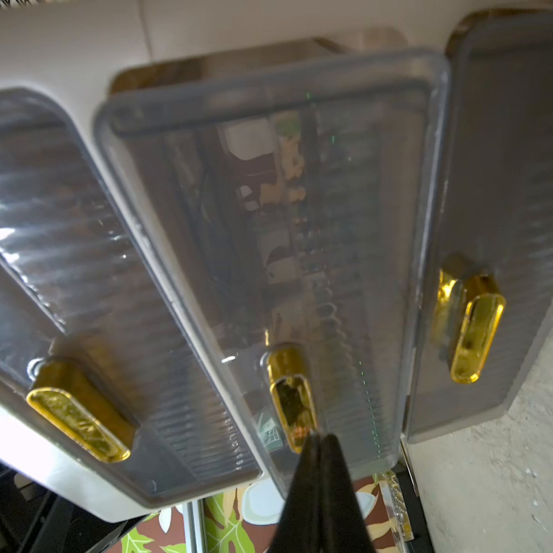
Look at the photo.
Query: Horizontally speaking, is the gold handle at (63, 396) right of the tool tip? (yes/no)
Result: no
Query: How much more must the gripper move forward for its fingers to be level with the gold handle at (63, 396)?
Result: 0.005 m
